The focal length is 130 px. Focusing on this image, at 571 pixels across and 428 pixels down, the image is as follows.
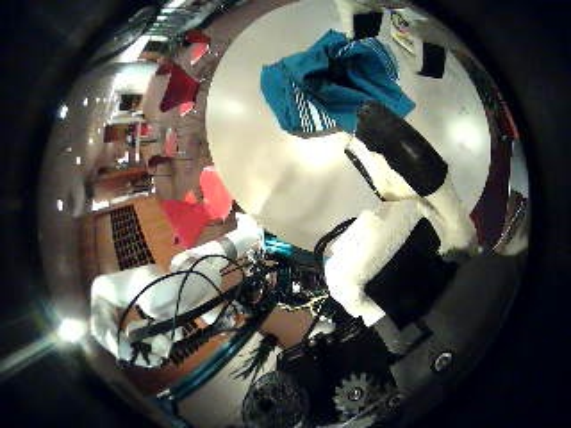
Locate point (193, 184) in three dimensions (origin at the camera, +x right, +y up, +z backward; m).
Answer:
(-1.440, 0.411, -1.933)

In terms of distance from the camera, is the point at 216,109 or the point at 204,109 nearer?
the point at 216,109

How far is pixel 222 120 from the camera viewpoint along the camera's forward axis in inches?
15.47

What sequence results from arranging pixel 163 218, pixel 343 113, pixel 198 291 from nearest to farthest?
pixel 343 113, pixel 198 291, pixel 163 218

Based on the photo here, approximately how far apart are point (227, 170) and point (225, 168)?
0.011 metres

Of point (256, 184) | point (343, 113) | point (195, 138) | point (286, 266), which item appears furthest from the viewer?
point (195, 138)

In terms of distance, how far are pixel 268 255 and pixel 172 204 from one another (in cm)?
101.4

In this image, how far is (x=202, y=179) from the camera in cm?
109.5

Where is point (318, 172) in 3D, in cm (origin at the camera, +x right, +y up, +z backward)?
(8.0, 8.5, -29.1)

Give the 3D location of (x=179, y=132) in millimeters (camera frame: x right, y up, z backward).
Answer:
(-1934, 1446, -1915)

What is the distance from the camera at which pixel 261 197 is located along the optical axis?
38.5 cm

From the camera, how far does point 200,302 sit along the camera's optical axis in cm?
26.3

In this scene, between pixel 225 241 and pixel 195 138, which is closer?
pixel 225 241

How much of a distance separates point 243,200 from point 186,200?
4.245 ft

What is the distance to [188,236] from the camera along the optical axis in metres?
0.863

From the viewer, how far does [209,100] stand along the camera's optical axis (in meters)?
0.406

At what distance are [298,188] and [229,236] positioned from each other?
0.298 metres

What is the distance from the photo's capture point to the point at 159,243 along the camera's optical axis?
244.1 centimetres

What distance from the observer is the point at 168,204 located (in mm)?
942

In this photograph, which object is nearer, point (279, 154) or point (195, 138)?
point (279, 154)

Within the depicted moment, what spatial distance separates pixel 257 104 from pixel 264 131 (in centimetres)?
9.0

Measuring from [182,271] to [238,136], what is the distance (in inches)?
15.08

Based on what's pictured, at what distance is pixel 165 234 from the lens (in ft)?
8.778
